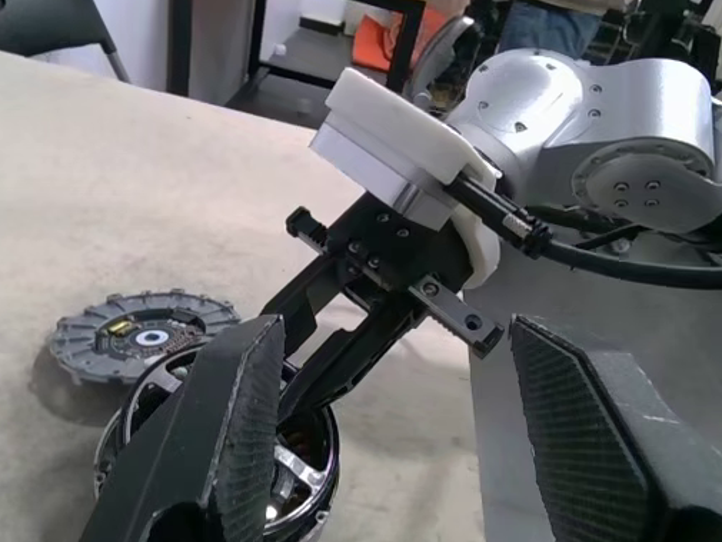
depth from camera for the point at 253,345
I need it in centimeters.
8.3 centimeters
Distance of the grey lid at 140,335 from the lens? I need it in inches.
10.9 inches
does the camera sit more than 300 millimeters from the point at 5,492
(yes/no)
no
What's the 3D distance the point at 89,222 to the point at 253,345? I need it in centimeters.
32.8 centimeters
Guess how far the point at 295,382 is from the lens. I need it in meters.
0.205 meters
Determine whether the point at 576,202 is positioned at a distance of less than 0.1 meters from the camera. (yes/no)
no
